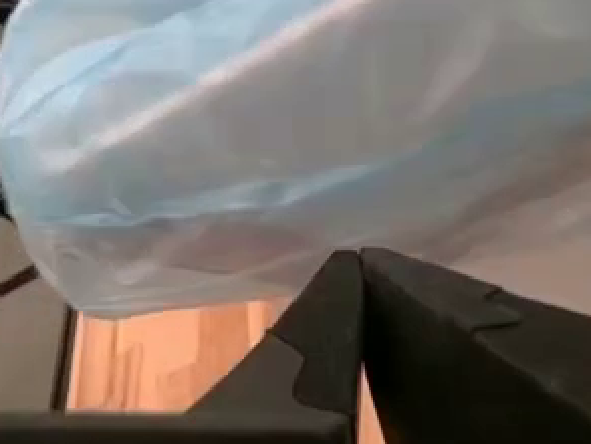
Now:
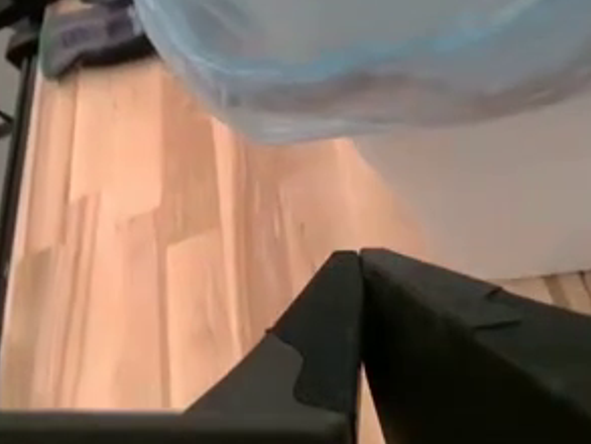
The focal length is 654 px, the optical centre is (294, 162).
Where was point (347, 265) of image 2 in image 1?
on the gripper
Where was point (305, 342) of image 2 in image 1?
on the gripper
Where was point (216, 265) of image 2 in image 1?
hidden
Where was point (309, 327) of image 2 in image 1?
on the gripper
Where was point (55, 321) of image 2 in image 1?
out of view
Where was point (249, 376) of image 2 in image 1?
on the gripper
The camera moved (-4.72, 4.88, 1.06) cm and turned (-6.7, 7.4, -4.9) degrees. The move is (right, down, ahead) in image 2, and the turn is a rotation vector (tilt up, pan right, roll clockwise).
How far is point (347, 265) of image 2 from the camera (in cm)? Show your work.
In image 1: it moves with the camera, so can't triangulate
Depth by eye ≈ 9.8 cm
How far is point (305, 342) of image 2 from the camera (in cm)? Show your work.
In image 1: it moves with the camera, so can't triangulate
Depth by eye ≈ 7.3 cm
